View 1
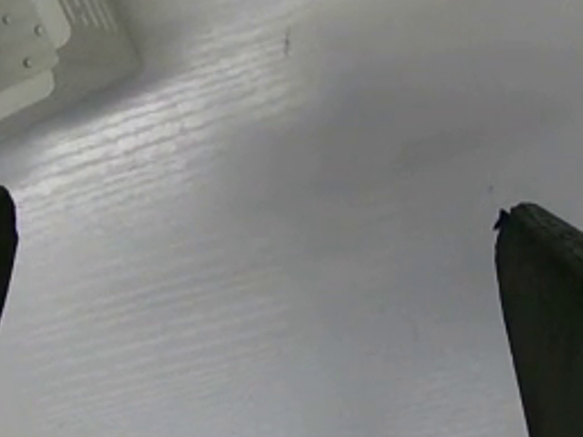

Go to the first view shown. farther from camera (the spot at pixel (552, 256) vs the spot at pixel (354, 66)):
the spot at pixel (354, 66)
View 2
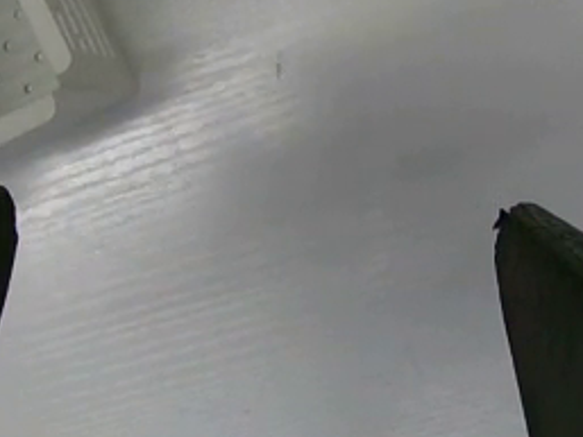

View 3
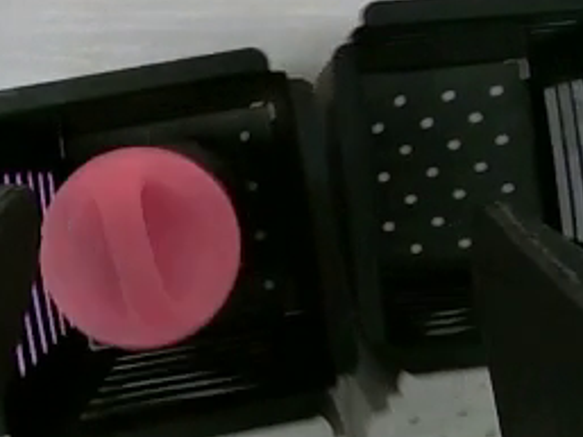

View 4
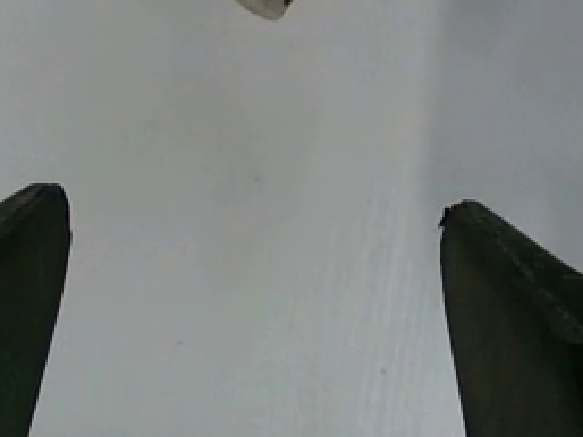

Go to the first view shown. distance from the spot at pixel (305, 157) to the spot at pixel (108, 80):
0.073 m
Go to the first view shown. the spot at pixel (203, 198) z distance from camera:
0.316 m
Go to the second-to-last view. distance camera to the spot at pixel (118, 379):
0.228 m
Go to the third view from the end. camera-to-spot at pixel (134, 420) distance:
0.338 m
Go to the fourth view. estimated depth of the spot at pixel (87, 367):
0.401 m
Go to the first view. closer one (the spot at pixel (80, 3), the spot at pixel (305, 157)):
the spot at pixel (80, 3)
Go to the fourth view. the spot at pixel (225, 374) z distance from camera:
0.374 m
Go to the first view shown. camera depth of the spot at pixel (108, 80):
0.291 m
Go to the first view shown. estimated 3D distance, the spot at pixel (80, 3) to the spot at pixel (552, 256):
0.167 m
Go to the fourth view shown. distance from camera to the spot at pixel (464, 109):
0.328 m
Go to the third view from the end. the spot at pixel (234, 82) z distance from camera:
0.320 m
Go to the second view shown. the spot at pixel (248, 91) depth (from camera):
0.320 m
